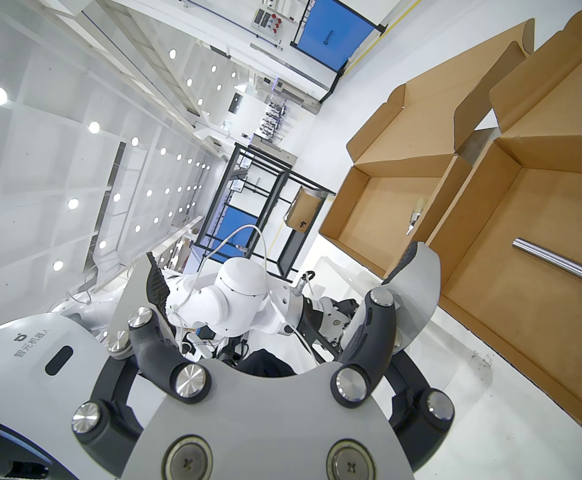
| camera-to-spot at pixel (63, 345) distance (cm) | 39 |
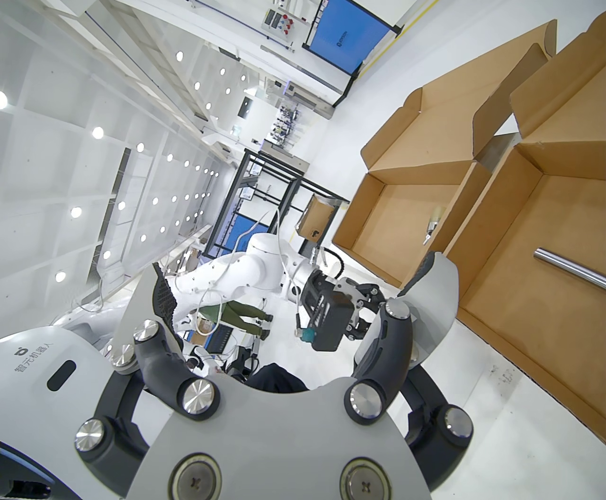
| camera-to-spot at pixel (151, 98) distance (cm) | 406 |
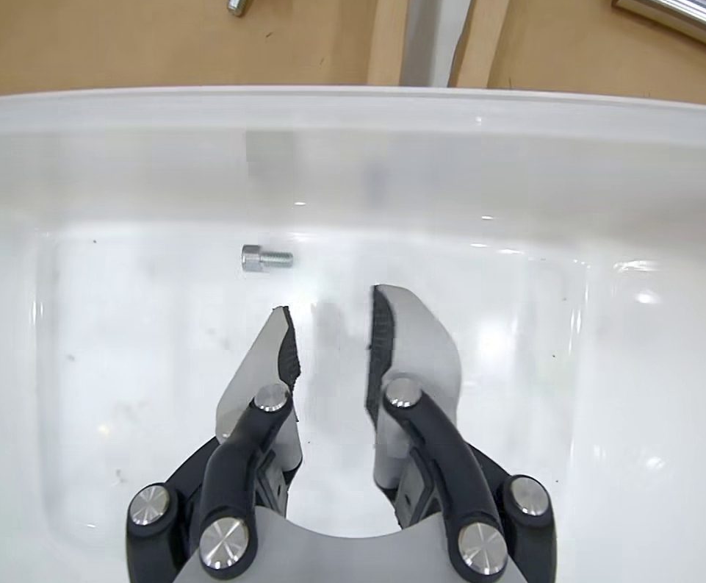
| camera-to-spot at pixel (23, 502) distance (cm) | 18 |
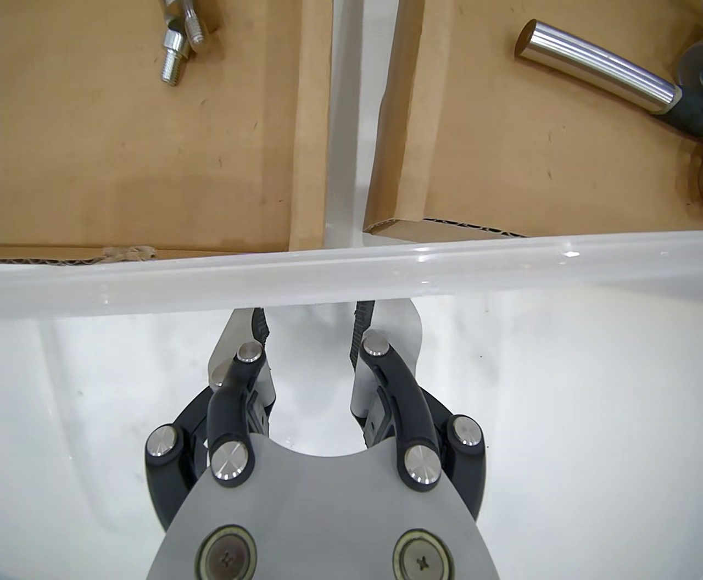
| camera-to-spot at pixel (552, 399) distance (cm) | 16 |
